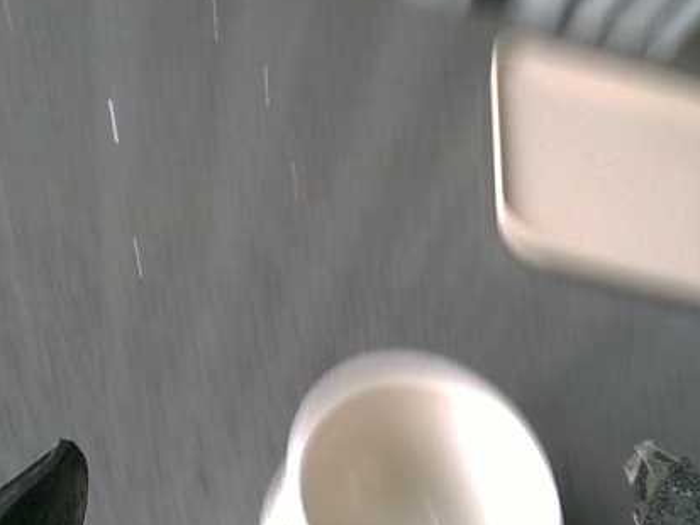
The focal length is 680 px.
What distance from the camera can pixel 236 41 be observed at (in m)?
0.487

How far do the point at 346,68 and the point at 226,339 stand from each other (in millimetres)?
251

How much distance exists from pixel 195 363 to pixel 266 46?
0.874 feet

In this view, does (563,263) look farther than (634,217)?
No

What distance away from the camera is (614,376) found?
1.247 feet

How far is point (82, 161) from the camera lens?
1.242 ft

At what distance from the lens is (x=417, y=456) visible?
28.3 cm

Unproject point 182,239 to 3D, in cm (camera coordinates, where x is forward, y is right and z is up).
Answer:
(36.2, -9.1, 1.2)

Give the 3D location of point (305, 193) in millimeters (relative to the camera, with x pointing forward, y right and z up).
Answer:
(407, -27, 40)

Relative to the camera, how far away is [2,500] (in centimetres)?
7.8

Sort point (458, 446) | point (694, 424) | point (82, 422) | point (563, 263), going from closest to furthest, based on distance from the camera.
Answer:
1. point (458, 446)
2. point (82, 422)
3. point (694, 424)
4. point (563, 263)

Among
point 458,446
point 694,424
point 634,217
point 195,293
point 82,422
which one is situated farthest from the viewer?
point 634,217

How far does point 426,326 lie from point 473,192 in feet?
0.384

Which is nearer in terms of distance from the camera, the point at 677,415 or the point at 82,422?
the point at 82,422

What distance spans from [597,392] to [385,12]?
34.5 cm

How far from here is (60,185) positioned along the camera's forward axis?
364 millimetres

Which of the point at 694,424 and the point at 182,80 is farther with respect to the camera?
the point at 182,80

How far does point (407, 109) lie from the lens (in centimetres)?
48.5

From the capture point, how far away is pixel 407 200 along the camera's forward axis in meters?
0.425

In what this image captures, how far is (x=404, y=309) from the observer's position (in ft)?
1.215

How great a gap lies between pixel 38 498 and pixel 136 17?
45.8 centimetres

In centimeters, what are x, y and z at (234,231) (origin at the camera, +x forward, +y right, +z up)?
(37.4, -6.4, 1.7)

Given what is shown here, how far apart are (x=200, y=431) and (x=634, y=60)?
1.638ft
